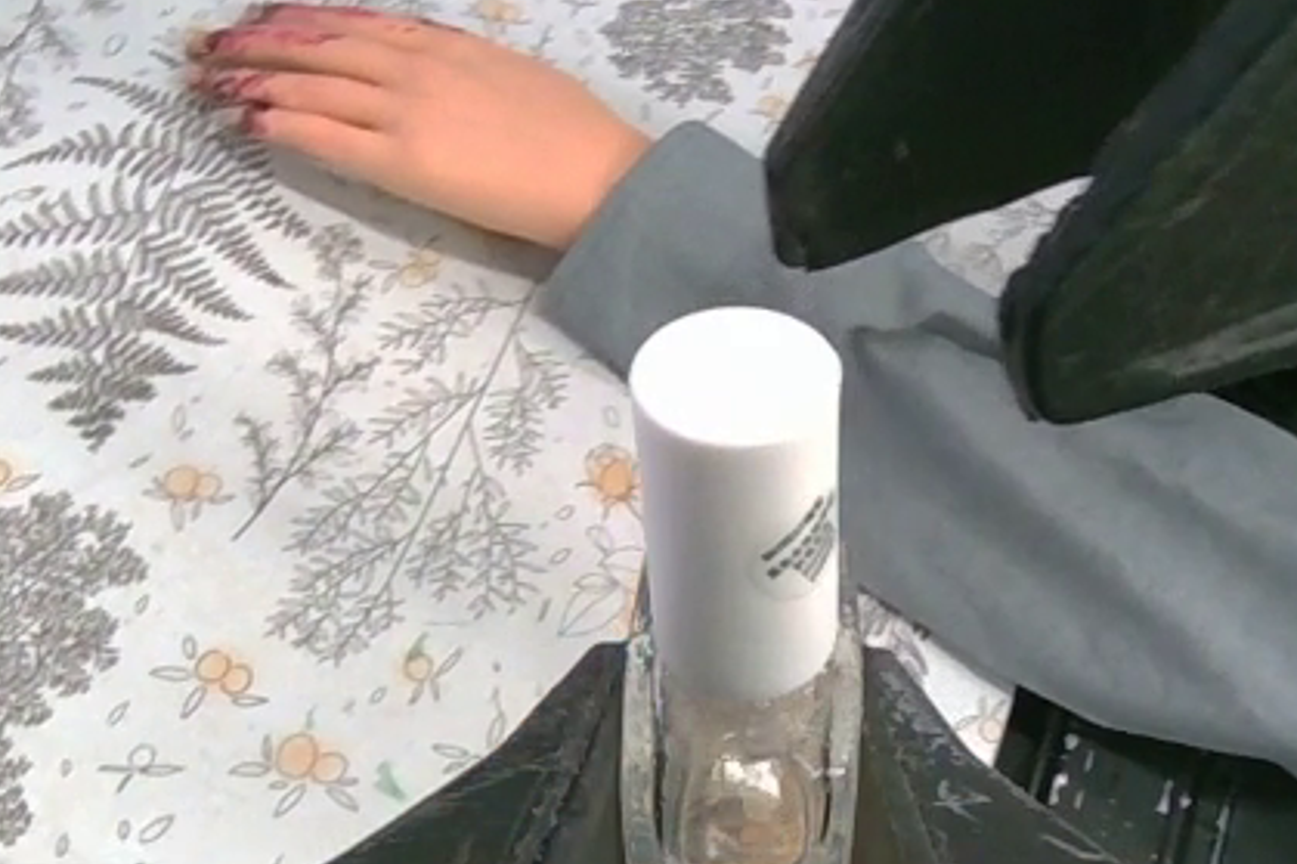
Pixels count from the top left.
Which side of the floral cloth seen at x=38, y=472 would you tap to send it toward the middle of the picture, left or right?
Left.
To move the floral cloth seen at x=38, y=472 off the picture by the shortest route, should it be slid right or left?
Left.
